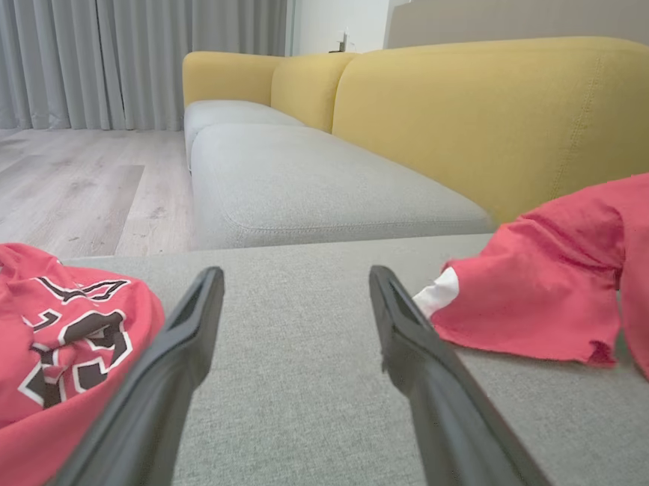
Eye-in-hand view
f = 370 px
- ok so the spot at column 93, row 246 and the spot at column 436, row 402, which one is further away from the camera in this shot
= spot at column 93, row 246
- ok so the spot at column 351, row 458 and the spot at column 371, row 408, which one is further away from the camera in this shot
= spot at column 371, row 408
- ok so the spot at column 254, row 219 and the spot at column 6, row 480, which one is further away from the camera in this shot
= spot at column 254, row 219
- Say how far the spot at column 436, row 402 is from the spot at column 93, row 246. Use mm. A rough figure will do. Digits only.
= 1337
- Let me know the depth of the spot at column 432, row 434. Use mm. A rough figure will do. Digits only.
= 68
